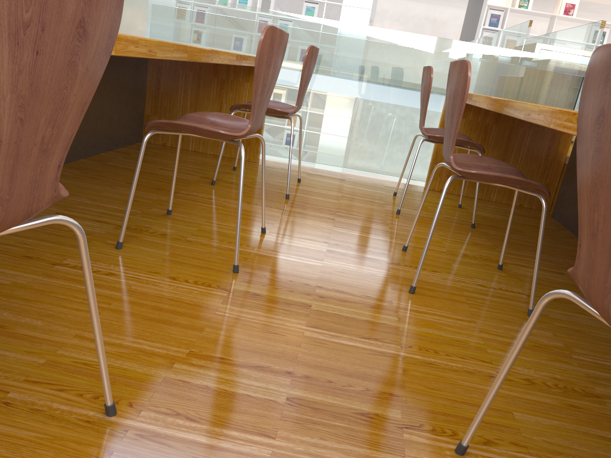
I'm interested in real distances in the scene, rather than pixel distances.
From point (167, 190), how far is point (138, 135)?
1.05m

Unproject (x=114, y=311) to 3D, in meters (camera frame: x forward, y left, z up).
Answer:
(1.22, 0.44, -0.19)

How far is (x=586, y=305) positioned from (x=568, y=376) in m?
0.66

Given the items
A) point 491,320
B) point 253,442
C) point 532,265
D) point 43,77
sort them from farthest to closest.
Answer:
point 532,265, point 491,320, point 253,442, point 43,77

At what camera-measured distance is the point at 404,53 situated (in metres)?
3.10

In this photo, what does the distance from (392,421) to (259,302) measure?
51 cm

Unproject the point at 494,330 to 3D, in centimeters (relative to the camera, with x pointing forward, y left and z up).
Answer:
(146, -52, -28)

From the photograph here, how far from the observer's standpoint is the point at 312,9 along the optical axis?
852 centimetres

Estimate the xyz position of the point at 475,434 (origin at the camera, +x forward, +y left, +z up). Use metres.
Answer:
(1.00, -0.32, -0.39)

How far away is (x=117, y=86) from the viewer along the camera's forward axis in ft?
9.14

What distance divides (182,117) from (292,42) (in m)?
1.55

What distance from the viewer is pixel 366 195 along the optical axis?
111 inches

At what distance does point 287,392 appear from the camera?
3.39 ft

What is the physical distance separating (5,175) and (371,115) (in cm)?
283

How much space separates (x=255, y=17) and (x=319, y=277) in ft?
22.5

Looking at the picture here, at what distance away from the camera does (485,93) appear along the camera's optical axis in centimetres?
314

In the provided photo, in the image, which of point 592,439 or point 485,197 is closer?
point 592,439

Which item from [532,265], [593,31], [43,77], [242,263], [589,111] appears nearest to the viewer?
[43,77]

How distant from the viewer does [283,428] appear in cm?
93

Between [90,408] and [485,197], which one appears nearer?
[90,408]

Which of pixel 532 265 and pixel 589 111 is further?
pixel 532 265

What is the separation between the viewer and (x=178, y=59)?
160cm

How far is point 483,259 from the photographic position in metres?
2.07
